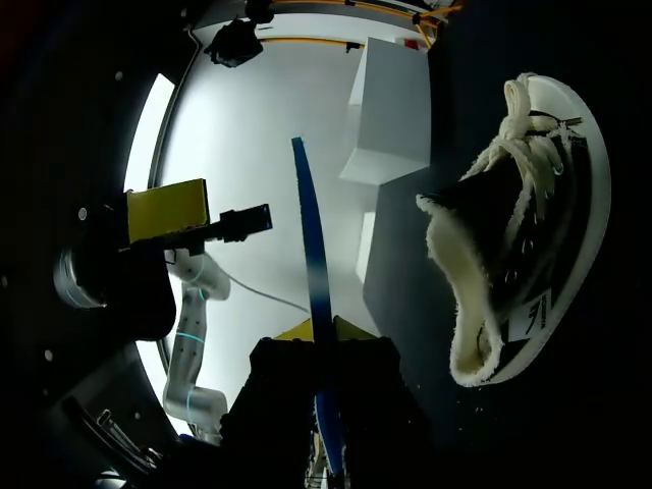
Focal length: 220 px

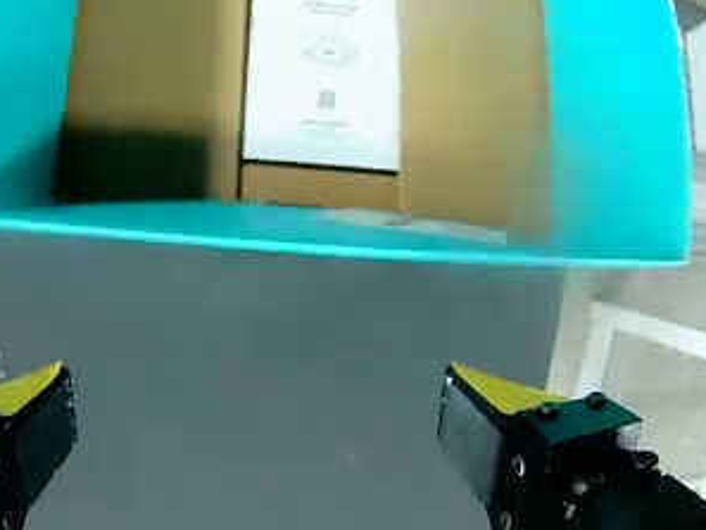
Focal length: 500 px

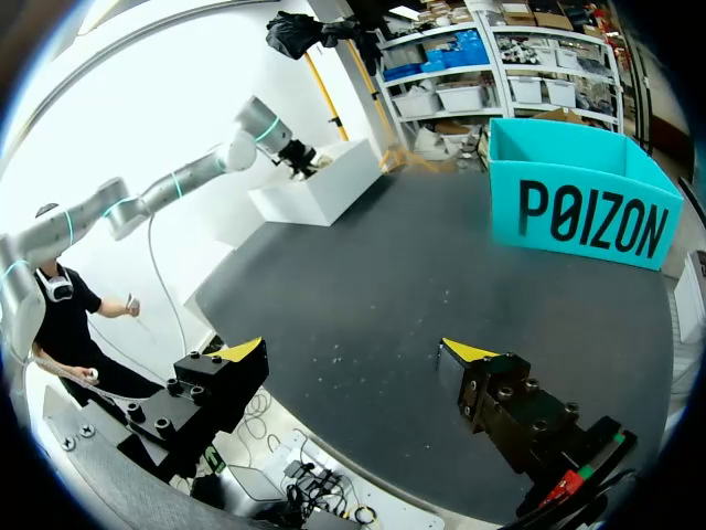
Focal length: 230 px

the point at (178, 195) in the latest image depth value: 1.6 ft
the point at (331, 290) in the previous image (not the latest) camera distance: 1.2 ft
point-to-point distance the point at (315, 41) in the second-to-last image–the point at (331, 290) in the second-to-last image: 0.6 ft
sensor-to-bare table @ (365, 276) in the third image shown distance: 1.4 ft
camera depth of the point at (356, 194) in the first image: 5.0 ft
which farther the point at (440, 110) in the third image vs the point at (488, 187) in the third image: the point at (440, 110) in the third image
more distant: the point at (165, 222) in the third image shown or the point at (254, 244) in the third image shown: the point at (165, 222) in the third image shown
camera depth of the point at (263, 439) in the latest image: 3.0 ft
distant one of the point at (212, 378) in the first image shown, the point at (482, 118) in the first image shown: the point at (212, 378) in the first image shown
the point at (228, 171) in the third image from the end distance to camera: 4.7 ft
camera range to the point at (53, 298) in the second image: 1.1 ft
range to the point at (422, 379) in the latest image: 0.8 ft
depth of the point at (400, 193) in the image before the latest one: 1.2 ft
